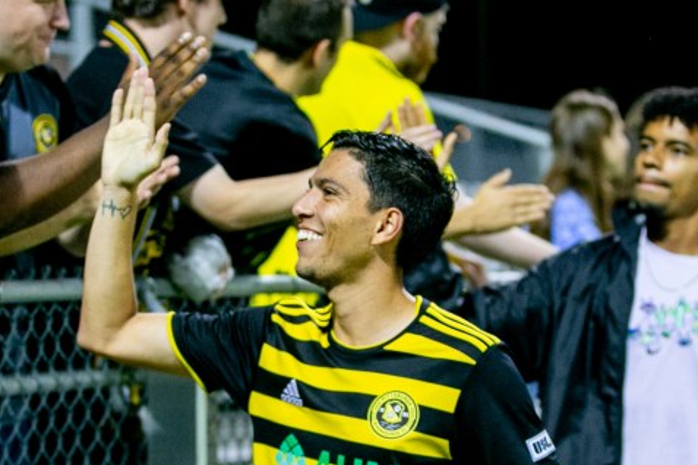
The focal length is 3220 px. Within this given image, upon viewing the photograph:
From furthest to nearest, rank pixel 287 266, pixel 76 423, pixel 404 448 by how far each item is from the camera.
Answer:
1. pixel 287 266
2. pixel 76 423
3. pixel 404 448

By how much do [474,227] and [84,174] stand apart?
8.48ft

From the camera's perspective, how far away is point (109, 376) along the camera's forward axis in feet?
29.3

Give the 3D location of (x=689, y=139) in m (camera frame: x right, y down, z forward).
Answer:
(1.05, -0.29, 9.98)

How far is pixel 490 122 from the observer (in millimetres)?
22939

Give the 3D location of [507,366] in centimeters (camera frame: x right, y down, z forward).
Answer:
(35, 30, 718)

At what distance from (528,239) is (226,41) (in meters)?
9.48

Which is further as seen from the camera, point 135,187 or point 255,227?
point 255,227

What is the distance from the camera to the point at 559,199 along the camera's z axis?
47.7ft

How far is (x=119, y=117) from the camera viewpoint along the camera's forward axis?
741 centimetres

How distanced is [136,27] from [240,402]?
9.11 ft

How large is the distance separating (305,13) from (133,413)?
1918mm

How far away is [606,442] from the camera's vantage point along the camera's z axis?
9847 mm

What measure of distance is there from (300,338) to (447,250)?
3969 millimetres

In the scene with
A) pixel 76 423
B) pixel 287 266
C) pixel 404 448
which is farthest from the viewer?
pixel 287 266

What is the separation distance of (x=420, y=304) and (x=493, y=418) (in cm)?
43

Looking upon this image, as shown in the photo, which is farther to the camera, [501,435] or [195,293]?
[195,293]

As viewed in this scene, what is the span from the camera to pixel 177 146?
9.43 metres

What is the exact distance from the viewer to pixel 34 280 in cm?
854

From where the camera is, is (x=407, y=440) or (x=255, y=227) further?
(x=255, y=227)

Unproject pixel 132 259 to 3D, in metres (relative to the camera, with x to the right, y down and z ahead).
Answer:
(-0.54, 0.07, 8.00)

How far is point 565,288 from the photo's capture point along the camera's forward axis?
10209 mm

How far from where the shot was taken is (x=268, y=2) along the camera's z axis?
10.7 m
